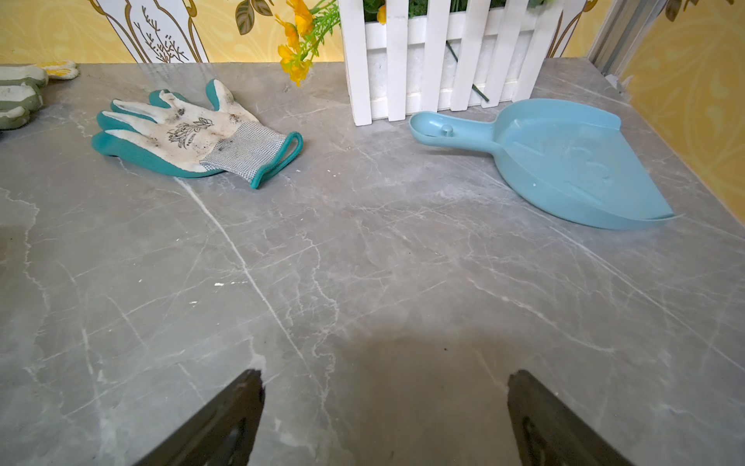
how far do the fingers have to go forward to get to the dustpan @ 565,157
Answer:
17.9 centimeters.
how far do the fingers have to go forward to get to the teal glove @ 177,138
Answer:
20.8 centimeters.
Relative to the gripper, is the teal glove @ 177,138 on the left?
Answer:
Yep
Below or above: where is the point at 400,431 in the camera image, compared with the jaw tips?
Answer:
In the camera image, the point at 400,431 is below the jaw tips.
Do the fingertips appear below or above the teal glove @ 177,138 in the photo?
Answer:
The fingertips appear below the teal glove @ 177,138 in the photo.
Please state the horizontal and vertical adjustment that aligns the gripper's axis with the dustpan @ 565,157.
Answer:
Move 16.4 centimeters to the right and 4.0 centimeters up.
